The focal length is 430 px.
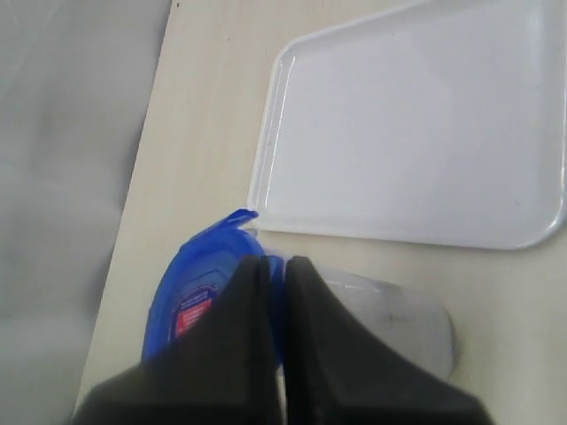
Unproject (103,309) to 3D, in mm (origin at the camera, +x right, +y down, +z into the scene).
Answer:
(-234, 154, 578)

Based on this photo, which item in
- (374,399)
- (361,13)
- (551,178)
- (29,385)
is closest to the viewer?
(374,399)

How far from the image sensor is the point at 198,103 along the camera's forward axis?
0.545 meters

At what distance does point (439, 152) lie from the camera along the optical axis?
309 mm

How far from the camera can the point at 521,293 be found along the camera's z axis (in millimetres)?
254

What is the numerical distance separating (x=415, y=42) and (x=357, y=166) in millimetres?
107

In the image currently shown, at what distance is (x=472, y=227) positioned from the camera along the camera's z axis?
28.1cm

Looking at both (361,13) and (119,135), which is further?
(119,135)

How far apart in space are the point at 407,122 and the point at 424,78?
36 mm

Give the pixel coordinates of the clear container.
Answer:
(389,323)

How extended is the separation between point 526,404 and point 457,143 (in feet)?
0.531

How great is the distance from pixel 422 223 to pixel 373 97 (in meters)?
0.116

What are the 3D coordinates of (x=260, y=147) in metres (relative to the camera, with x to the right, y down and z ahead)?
(-0.020, -0.045, 0.429)

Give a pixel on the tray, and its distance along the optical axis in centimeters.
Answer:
(266, 160), 42.4 centimeters

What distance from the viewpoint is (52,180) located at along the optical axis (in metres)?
0.546

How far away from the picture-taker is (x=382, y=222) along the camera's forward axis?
0.325 m

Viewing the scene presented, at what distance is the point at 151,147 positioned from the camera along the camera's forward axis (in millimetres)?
598

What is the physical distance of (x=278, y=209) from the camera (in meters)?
0.402

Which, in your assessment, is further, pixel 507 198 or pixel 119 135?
pixel 119 135
